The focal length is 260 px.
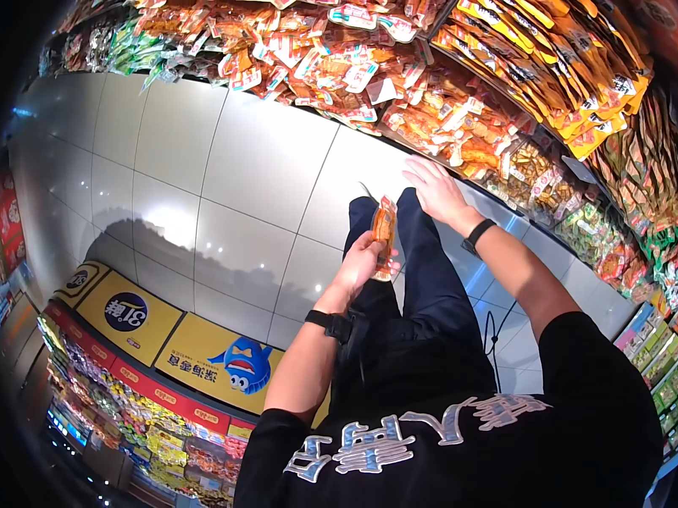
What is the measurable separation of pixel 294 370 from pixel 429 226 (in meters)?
0.758

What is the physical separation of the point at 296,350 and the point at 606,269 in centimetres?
107.3

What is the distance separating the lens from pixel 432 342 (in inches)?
19.56

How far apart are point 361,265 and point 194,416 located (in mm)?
1468

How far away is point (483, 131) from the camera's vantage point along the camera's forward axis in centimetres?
44.9

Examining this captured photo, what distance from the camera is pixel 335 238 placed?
1277mm

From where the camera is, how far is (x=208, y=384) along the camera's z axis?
129.2 cm

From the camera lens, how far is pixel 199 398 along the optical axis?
1.225 meters

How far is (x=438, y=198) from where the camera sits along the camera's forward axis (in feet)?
1.526

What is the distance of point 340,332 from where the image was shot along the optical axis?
1.275 ft

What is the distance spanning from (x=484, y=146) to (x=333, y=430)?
621mm

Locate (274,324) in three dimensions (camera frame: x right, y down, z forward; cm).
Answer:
(-43.9, 46.3, 167.3)

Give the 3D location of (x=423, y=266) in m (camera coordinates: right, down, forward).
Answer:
(0.225, 0.035, 0.675)

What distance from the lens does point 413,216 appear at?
3.104 feet

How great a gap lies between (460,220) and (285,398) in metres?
0.424

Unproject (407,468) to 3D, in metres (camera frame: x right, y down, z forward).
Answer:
(0.049, 0.184, 0.161)

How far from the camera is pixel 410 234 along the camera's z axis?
2.992ft

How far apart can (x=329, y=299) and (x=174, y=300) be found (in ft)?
5.958

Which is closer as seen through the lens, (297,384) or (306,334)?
(297,384)
